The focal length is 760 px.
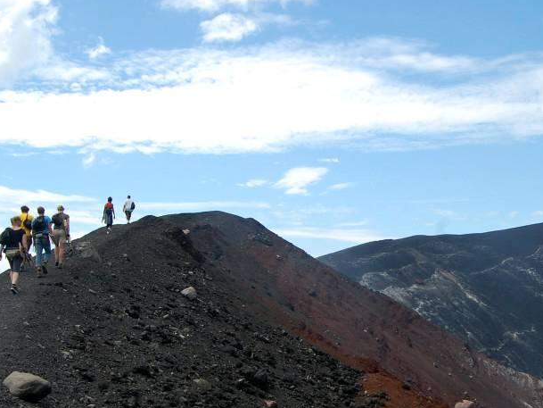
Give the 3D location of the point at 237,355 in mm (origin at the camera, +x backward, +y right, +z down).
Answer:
(-15627, -703, 3149)

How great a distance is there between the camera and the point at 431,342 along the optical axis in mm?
36145

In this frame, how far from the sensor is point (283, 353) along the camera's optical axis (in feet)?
57.6

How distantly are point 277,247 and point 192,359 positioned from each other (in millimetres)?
22522

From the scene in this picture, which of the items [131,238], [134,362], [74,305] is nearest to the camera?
[134,362]

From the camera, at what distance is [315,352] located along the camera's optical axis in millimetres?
18714

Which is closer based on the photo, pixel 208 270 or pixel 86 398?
pixel 86 398

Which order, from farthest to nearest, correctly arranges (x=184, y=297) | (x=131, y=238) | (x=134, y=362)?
(x=131, y=238)
(x=184, y=297)
(x=134, y=362)

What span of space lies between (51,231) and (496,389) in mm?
24814

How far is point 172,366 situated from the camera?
12.8m

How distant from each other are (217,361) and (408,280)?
40325 millimetres

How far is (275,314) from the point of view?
2302cm

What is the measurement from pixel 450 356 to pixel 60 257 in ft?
76.6

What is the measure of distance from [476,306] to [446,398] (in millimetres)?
23542

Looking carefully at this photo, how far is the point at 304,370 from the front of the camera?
17.0 metres

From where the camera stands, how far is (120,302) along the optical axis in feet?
51.3

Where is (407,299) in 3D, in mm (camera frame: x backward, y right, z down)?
(-50324, 9153, 6406)

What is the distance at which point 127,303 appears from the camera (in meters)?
15.8

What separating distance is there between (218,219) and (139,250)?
15.9m

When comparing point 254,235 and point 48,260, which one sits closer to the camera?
point 48,260

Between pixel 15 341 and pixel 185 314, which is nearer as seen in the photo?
pixel 15 341

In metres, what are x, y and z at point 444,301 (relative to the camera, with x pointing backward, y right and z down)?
(-50.70, 11.71, 6.58)

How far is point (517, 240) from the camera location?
63.1 m
